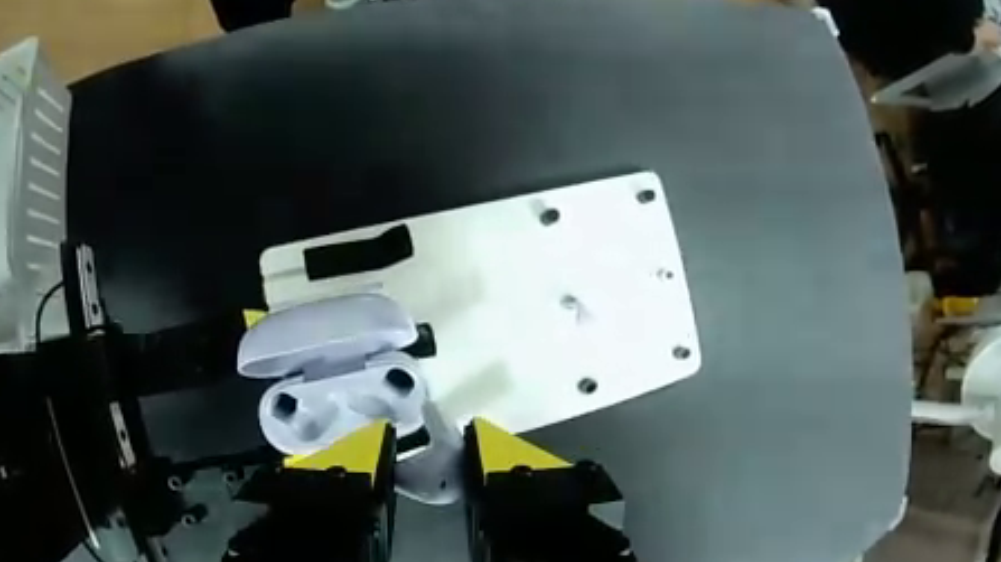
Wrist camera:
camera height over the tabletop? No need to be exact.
0.32 meters.
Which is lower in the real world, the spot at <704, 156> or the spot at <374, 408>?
The spot at <704, 156>.
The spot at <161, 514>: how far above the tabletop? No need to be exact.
0.19 meters.
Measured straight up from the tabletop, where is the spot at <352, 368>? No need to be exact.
0.19 meters.
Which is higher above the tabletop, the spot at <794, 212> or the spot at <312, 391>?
The spot at <312, 391>.
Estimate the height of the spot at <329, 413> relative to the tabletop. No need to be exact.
0.19 meters.
